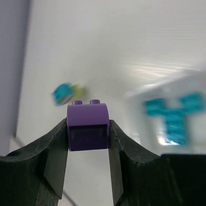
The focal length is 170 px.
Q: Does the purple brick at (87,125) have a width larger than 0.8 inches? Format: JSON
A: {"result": true}
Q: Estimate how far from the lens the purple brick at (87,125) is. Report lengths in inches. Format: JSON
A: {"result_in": 5.0}
